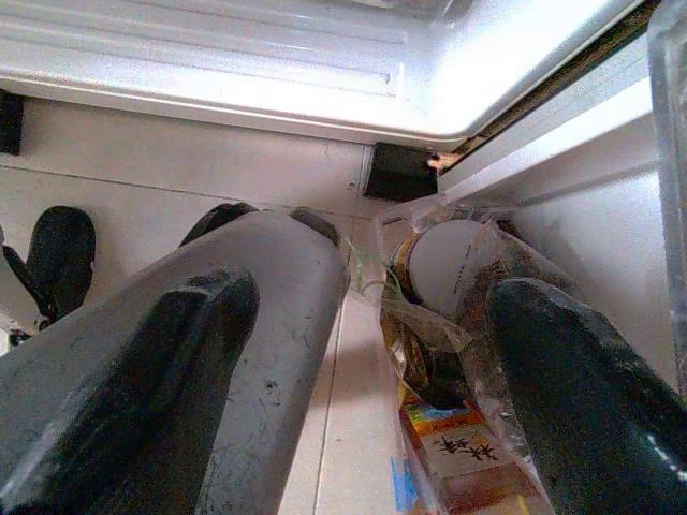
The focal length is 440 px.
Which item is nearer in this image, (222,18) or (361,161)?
(222,18)

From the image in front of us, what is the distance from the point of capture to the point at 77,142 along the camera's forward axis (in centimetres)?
57.3

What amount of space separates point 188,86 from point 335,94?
15.6 centimetres

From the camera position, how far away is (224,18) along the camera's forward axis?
0.423 meters

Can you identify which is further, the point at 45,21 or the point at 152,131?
the point at 152,131

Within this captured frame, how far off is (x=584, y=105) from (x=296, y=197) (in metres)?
0.407

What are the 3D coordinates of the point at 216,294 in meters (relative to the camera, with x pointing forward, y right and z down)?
(0.081, -0.024, 0.008)

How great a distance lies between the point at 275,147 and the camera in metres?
0.575

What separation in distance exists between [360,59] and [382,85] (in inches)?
1.39

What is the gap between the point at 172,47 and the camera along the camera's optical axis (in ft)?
1.404

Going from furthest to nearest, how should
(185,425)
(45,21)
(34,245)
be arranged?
(34,245), (45,21), (185,425)

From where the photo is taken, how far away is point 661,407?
0.194ft

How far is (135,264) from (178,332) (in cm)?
58.3

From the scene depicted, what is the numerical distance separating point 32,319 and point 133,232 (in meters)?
0.155

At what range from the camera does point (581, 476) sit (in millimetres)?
69

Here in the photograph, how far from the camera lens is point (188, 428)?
0.067 m

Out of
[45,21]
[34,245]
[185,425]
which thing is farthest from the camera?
[34,245]

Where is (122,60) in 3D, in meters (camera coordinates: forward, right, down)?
(0.451, -0.230, -0.200)

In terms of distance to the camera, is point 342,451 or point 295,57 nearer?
point 295,57

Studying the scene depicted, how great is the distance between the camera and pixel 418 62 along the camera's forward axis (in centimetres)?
43.9

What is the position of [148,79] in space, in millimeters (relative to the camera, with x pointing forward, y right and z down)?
(460, -207, -183)

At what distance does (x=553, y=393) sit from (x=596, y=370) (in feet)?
0.039

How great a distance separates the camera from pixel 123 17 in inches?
16.31
